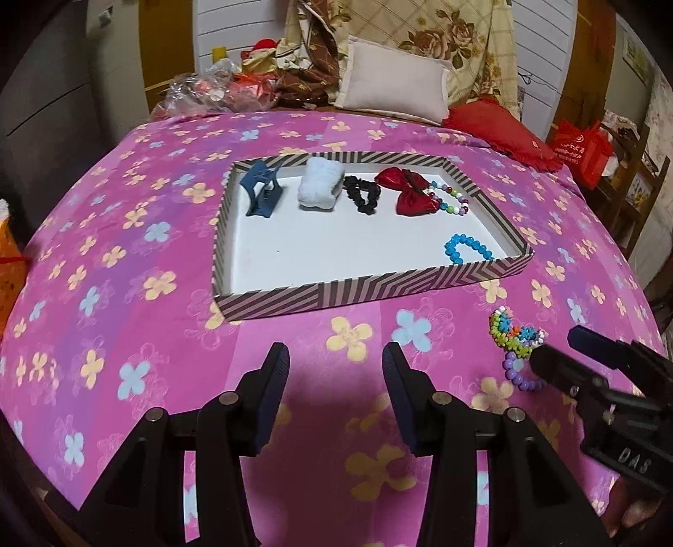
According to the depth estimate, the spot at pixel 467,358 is 19.2 cm from the camera.
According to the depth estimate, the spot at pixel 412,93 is 68.4 cm from the camera.
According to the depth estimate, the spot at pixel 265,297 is 18.0 cm from the camera.
